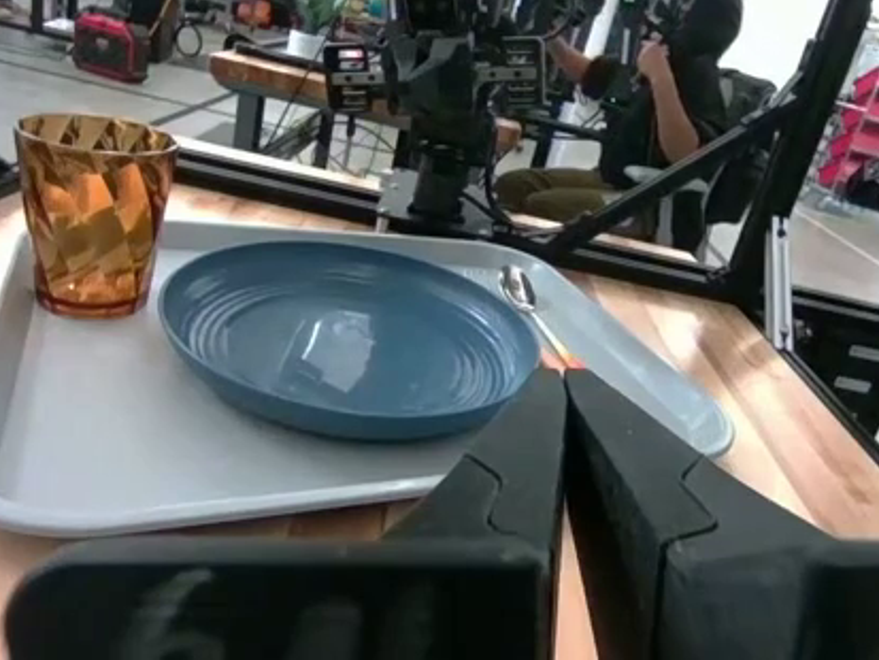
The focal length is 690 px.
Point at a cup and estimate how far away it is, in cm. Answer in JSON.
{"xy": [96, 160], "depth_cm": 40.6}
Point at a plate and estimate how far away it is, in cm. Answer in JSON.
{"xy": [356, 343], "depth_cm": 49.6}
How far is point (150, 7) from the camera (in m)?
4.900
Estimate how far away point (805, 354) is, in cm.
82.7
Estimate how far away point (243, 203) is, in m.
0.717
